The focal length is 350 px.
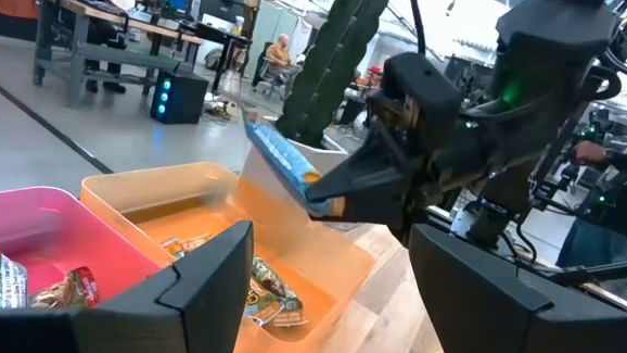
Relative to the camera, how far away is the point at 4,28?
11.587ft

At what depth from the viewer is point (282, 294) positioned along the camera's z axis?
1.128 feet

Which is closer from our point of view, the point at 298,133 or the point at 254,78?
the point at 298,133

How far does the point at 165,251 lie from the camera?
27.2cm

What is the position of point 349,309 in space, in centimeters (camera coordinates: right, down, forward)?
(4.1, 15.1, 40.1)

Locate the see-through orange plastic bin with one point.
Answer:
(316,257)

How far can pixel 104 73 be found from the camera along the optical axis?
3.29 meters

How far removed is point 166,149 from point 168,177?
99.56 inches

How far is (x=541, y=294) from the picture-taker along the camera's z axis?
6.3cm

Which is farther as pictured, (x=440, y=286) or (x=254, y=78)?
(x=254, y=78)

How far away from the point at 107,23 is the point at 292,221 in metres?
3.26

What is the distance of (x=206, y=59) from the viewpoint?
4316 mm

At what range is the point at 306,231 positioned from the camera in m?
0.43

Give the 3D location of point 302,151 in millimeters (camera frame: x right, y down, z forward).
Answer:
(-14, -30, 423)

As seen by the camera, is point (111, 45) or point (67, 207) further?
point (111, 45)

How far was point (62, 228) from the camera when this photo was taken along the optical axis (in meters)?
0.30

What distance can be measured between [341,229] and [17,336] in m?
0.57

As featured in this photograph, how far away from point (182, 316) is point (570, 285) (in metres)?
0.80
